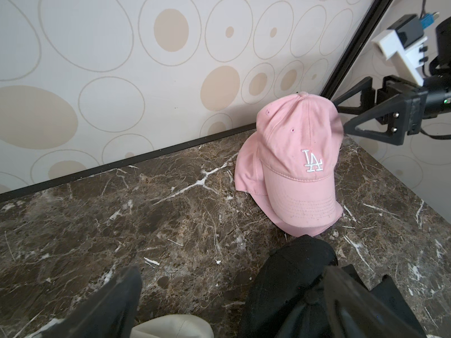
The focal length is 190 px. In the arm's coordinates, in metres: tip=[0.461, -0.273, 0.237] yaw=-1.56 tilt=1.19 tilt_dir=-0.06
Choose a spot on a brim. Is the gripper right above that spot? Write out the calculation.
Brim: pixel (303, 203)
Going straight down, the gripper lands at: (201, 317)
Gap right in the picture ≈ 0.159 m
Gap up in the picture ≈ 0.149 m
Picture right, in the arm's axes = (cos(yaw), sin(yaw)) = (cos(-1.56), sin(-1.56)) = (0.011, -1.000)
Picture up, in the arm's axes = (-sin(yaw), cos(yaw)) = (1.000, 0.011)
Move = gap right * picture right + gap up * picture up = 0.159 * (0.011, -1.000) + 0.149 * (1.000, 0.011) = (0.151, -0.157) m
New position = tip + move = (0.461, -0.273) + (0.151, -0.157) = (0.612, -0.430) m
Length of the move = sqrt(0.151^2 + (-0.157)^2) = 0.218 m
Lined up (within 0.02 m)? 0.218 >= 0.02, so no
